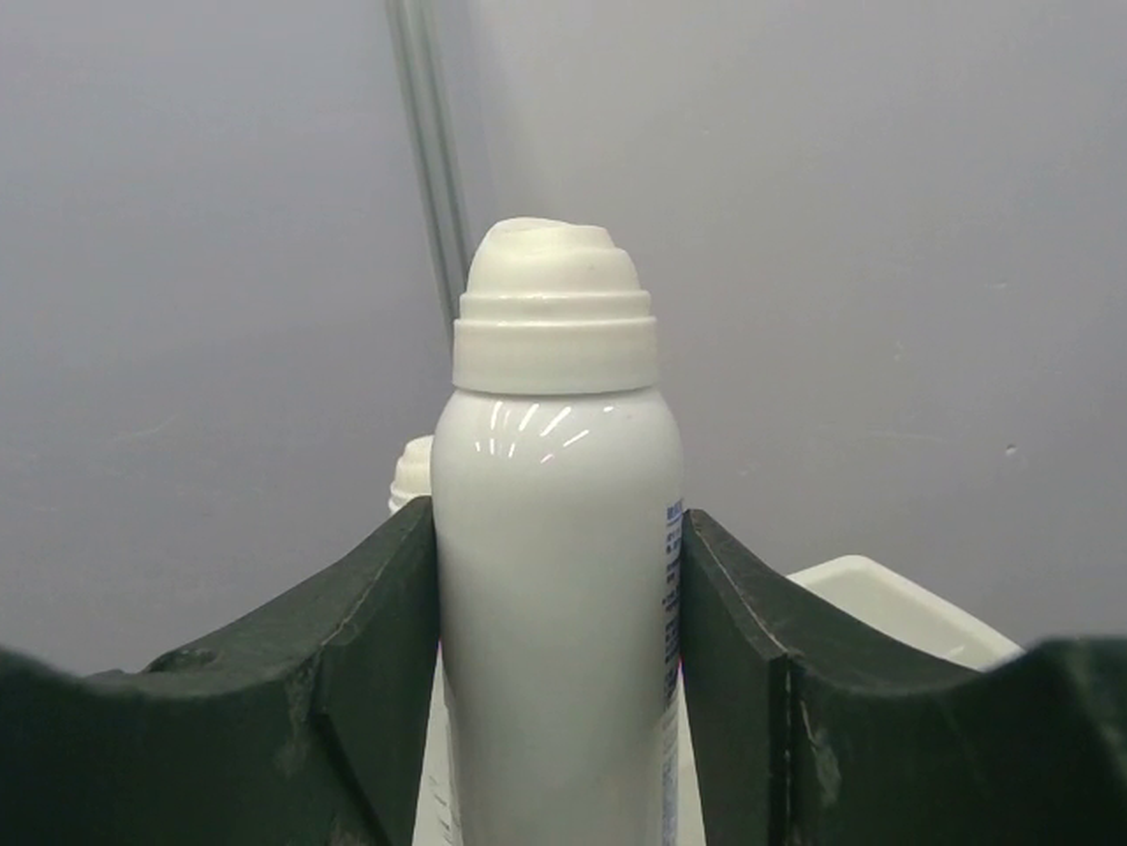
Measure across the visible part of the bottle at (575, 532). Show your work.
Real size: about 3.8 cm
Opposite edges: (437, 532), (678, 532)
Apparent size = 678 - 437 = 241 px
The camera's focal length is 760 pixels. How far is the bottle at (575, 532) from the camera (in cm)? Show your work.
Depth = focal length * real size / apparent size = 760 * 3.8 / 241 = 12.0 cm
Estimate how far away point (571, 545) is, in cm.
11.2
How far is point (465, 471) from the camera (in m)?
0.117
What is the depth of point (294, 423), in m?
0.653
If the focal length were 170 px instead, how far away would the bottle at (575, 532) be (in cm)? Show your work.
Depth = focal length * real size / apparent size = 170 * 3.8 / 241 = 2.7 cm
